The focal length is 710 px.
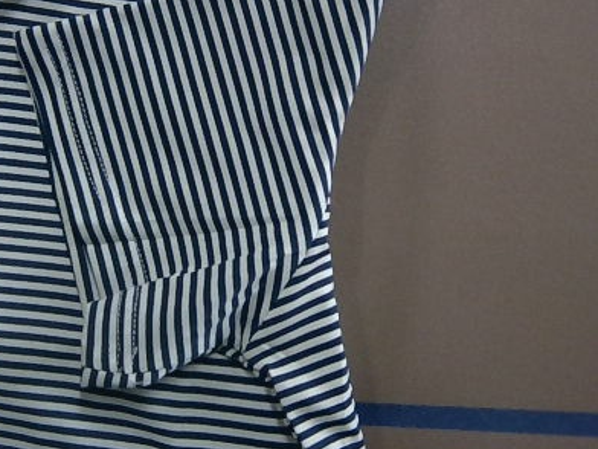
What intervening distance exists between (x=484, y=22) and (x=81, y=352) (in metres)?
0.222

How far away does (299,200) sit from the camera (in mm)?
298

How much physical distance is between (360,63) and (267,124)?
4.7cm

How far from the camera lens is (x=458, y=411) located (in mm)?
306

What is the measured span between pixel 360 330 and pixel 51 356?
5.29 inches

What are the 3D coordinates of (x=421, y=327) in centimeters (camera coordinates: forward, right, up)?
(30.7, 5.2, -4.3)

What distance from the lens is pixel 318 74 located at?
0.302 m

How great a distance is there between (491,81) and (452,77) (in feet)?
0.055

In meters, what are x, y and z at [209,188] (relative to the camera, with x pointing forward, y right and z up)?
(0.302, -0.038, 0.015)

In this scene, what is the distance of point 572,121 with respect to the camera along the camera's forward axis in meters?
0.306

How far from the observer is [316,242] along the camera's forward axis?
11.60 inches

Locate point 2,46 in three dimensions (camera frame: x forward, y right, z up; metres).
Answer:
(0.305, -0.133, 0.080)

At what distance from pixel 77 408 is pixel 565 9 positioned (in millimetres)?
271

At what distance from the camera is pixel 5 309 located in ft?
0.996

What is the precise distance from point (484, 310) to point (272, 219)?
9.7 cm

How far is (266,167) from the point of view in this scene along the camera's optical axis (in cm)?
30.1

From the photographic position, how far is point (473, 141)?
307 mm

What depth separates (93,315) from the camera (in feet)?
0.960
